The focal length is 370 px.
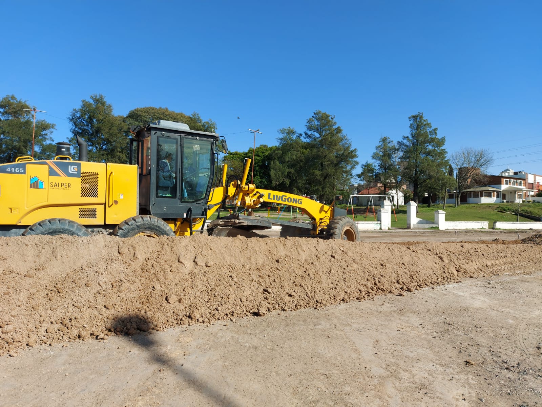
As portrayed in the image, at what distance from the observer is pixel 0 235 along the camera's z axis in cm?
574

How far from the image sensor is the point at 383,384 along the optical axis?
3379mm

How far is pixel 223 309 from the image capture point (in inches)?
200

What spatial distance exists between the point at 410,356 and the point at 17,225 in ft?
19.8

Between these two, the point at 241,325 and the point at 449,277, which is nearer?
the point at 241,325

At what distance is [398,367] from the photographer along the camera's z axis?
3.74 metres

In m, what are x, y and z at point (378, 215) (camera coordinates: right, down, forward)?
(7.49, 0.83, 25.34)

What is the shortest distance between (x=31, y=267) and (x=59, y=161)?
2.05 m

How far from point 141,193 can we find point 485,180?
65288 millimetres

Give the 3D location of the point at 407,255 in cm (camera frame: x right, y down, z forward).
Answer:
(302, 116, 807)

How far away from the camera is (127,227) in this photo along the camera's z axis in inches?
243

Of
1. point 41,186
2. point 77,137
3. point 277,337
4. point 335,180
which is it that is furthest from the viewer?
point 335,180

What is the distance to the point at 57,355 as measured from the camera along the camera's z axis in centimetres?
376

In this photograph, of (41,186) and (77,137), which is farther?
(77,137)

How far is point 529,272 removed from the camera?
9047 mm

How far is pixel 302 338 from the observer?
4395 mm

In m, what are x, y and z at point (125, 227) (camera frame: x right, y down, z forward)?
(-2.46, 0.40, 6.16)

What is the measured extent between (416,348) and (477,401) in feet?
3.56

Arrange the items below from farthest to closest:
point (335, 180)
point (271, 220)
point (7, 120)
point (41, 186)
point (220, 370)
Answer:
point (335, 180), point (7, 120), point (271, 220), point (41, 186), point (220, 370)

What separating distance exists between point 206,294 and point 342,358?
215cm

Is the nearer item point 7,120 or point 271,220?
point 271,220

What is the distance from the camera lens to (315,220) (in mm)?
10070

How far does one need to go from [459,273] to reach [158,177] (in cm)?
691
